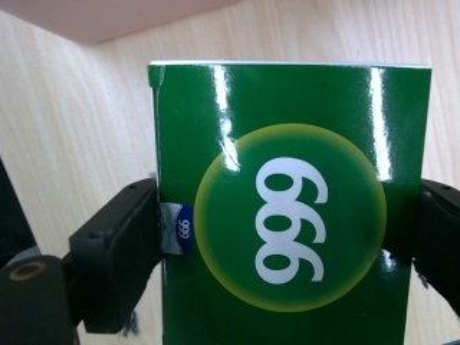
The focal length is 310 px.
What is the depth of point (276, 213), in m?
0.085
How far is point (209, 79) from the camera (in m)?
0.080
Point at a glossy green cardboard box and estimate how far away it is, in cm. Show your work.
Position in the image: (291, 138)
Endpoints: (180, 203), (413, 203)
Size in the image = 413 - 180 = 233 px
Real size: about 6.4 cm
Depth = focal length * real size / size in the image = 310 * 6.4 / 233 = 8.5 cm
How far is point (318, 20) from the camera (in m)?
0.229
